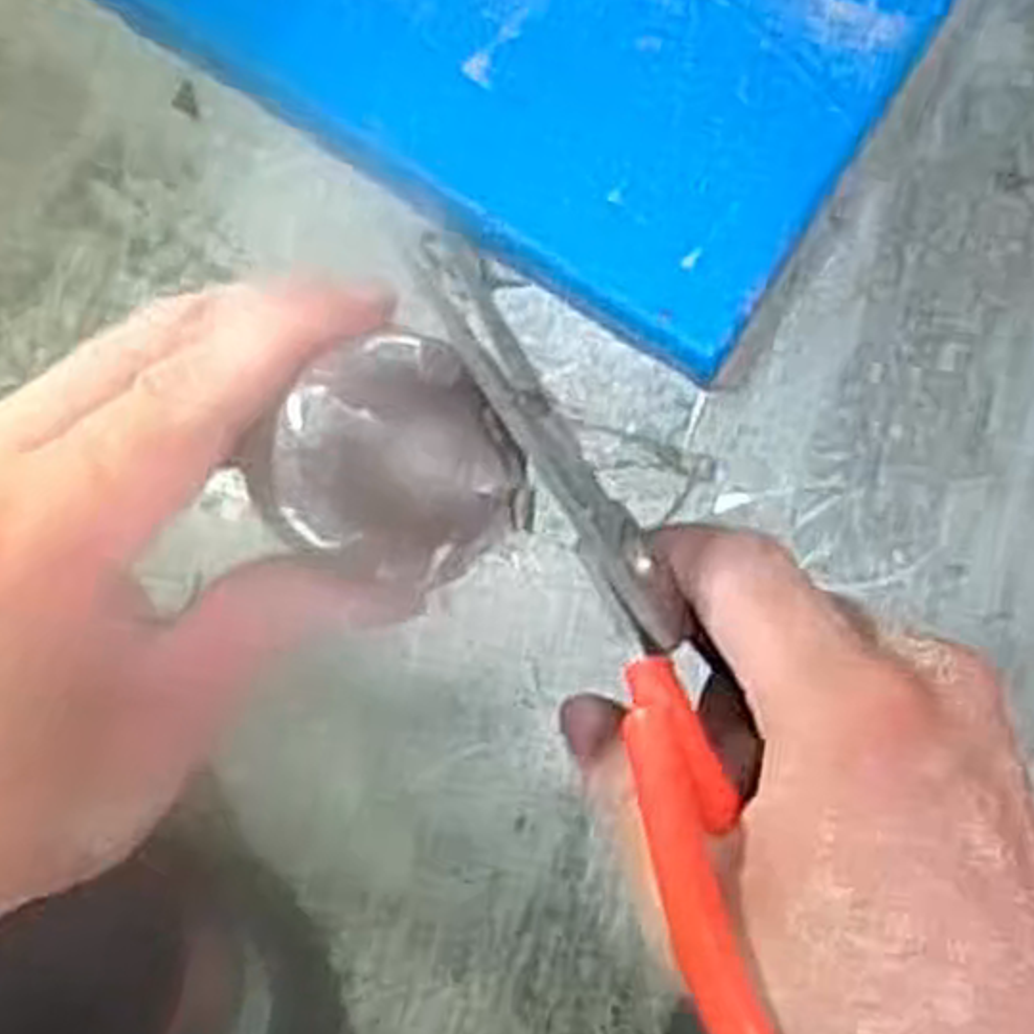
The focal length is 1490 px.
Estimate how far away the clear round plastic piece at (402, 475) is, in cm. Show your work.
Endpoints: (318, 358), (457, 579)
Real size: about 4.6 cm
Size in pixels = sqrt((457 - 318)^2 + (579 - 358)^2) = 261 px
Distance from the camera = focal length * real size / size in pixels = 1490 * 4.6 / 261 = 26.3 cm
